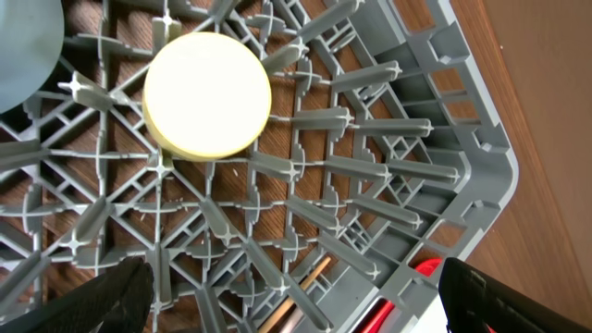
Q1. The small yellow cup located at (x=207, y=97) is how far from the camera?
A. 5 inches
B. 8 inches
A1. A

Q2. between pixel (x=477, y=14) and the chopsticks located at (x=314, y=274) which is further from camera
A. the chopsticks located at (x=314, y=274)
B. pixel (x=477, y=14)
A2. B

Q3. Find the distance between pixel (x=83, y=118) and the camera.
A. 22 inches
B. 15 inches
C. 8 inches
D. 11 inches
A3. C

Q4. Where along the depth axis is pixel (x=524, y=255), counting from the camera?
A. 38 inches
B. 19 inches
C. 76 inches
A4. B

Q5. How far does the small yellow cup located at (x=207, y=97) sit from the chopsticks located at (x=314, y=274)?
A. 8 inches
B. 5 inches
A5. A

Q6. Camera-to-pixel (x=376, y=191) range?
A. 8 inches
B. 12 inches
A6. B

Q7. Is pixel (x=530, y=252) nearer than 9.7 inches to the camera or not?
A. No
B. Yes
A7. A

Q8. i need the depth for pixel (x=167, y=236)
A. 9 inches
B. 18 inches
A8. A

